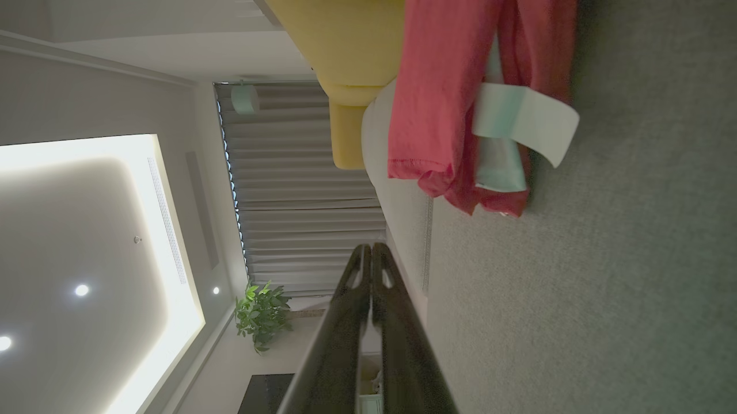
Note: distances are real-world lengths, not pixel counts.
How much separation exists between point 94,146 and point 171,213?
0.876m

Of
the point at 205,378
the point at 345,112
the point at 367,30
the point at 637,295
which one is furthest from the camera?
the point at 205,378

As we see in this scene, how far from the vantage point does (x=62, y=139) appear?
1769 mm

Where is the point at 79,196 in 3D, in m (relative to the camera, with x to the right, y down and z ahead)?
(-1.924, -0.217, 1.808)

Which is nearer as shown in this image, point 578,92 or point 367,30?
point 578,92

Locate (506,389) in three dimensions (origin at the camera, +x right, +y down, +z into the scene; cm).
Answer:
(9.9, 11.5, 20.0)

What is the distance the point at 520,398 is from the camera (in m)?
0.185

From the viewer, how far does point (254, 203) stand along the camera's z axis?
3.784 metres

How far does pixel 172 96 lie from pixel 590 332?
12.420 feet

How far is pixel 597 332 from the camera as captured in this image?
5.00 inches

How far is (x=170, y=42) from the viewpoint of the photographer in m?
1.646

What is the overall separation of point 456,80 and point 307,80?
3.641 meters

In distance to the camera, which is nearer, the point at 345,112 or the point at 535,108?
the point at 535,108

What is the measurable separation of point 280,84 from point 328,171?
1.143 m

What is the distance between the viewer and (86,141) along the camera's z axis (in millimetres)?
1878

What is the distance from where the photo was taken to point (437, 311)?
366 mm

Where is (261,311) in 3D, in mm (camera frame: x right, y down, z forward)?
(-1263, 962, 3322)

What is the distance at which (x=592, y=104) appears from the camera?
0.126 metres

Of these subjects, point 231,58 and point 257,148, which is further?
point 257,148

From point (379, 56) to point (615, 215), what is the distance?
808 mm

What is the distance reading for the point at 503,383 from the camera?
0.671 feet

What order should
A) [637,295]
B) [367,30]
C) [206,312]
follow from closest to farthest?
[637,295] → [367,30] → [206,312]

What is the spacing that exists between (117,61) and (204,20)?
117.1 cm
